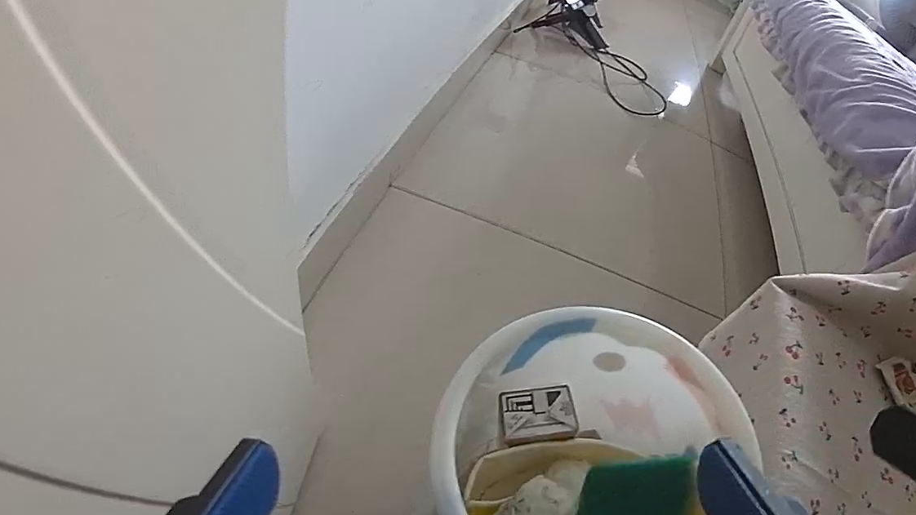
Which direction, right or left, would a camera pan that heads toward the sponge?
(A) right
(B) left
A
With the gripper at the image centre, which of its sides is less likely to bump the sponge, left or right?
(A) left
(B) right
A
